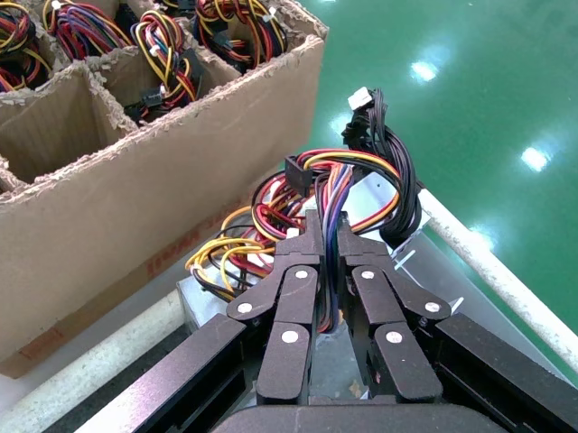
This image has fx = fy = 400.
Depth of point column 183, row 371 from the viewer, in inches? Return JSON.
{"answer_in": 3.2}
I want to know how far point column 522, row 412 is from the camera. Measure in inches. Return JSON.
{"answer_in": 3.0}
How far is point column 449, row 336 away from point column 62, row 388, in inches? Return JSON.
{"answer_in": 11.4}
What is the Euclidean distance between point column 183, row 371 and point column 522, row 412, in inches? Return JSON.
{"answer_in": 2.7}
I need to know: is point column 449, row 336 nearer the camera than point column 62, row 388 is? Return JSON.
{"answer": true}
